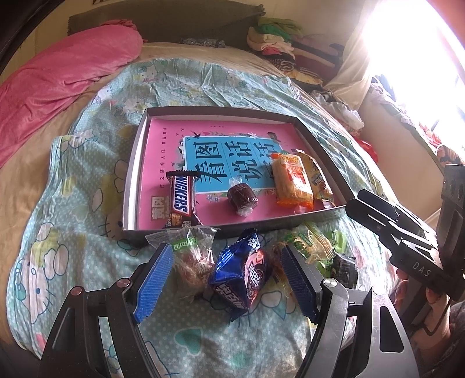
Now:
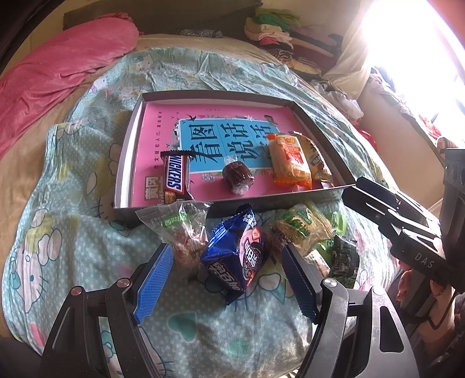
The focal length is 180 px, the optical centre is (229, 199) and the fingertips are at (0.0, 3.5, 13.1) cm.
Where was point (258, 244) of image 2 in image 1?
[261, 265]
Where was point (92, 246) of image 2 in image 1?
[100, 265]
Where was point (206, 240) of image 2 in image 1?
[213, 262]
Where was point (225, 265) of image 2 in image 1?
[231, 286]
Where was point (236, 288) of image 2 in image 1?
[240, 307]
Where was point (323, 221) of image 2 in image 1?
[323, 242]
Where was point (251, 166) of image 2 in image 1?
[255, 187]
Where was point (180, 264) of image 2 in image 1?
[188, 284]
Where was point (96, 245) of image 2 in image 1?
[105, 264]
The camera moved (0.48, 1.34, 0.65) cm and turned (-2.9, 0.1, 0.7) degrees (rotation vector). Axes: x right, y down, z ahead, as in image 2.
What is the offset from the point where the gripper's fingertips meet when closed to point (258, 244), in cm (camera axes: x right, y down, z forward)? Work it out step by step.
Match in image 1: (261, 265)
Lens distortion: too large to triangulate
Depth by eye: about 15.4 cm
Right of the camera: about 2.6 cm
Down from the camera: about 4.0 cm
From the fingertips = (right, down, depth) - fingertips = (2.6, 4.0, 15.4) - (0.0, 3.5, 13.1) = (2.6, 0.5, 2.3) cm
Between the fingers? no
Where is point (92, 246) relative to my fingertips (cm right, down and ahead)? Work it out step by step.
Match in image 1: (100, 265)
Lens distortion: too large to triangulate
Depth by eye: about 12.1 cm
Right of the camera: about -12.1 cm
Down from the camera: about 4.2 cm
From the fingertips = (right, down, depth) - fingertips = (-12.1, 4.2, 12.1) - (0.0, 3.5, 13.1) = (-12.1, 0.7, -1.0) cm
Between the fingers? no
